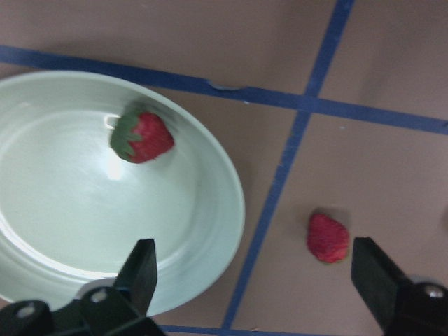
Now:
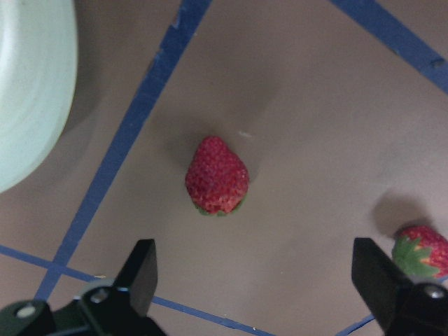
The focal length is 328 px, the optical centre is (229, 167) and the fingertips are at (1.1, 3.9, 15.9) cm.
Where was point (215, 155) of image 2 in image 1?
[324, 226]
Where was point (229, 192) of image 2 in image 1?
[340, 247]
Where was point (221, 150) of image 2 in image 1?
[326, 221]
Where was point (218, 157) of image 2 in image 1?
[326, 227]
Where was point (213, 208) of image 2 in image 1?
[333, 260]
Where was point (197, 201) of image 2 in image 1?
[320, 258]
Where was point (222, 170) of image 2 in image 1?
[332, 235]
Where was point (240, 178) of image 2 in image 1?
[344, 235]
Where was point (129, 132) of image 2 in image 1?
[263, 228]
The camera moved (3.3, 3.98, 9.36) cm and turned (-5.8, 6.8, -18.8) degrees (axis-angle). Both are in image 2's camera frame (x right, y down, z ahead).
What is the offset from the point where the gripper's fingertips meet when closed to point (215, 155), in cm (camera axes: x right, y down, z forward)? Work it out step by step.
In image 1: (324, 226)
Lens distortion: small
Corrected for the turn = (324, 226) rotated by (5.8, -6.8, 18.8) degrees = (265, 212)
Shift in y = 212 − 155 = 57 px
Pixels from centre = 212 − 167 = 45 px
Depth = (focal length × move down − pixels from centre × move ahead) ÷ shift = (328 × 3.98 − 45 × 9.36) ÷ 57 = (1305.44 − 421.2) ÷ 57 = 884.24 ÷ 57 = 15.5 cm
Right of the camera = (x − centre x) × depth ÷ focal length = (215 − 229) × 15.5 ÷ 328 = -0.7 cm
Down from the camera = (y − centre y) × depth ÷ focal length = (155 − 167) × 15.5 ÷ 328 = -0.6 cm
Offset = (right, down, depth) − fingertips = (-0.7, -0.6, 15.5) − (1.1, 3.9, 15.9) = (-1.8, -4.5, -0.4) cm
Is that point where the fingertips would close? no
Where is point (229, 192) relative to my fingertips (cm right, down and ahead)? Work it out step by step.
In image 1: (340, 247)
Lens distortion: small
Corrected for the turn = (340, 247) rotated by (5.8, -6.8, 18.8) degrees = (272, 235)
Shift in x = 272 − 229 = 43 px
Pixels from centre = 272 − 229 = 43 px
Depth = (focal length × move right − pixels from centre × move ahead) ÷ shift = (328 × 3.3 − 43 × 9.36) ÷ 43 = (1082.4 − 402.48) ÷ 43 = 679.92 ÷ 43 = 15.8 cm
Right of the camera = (x − centre x) × depth ÷ focal length = (229 − 229) × 15.8 ÷ 328 = 0.0 cm
Down from the camera = (y − centre y) × depth ÷ focal length = (192 − 167) × 15.8 ÷ 328 = 1.2 cm
Offset = (right, down, depth) − fingertips = (0.0, 1.2, 15.8) − (1.1, 3.9, 15.9) = (-1.1, -2.7, -0.1) cm
Is that point where the fingertips would close? no
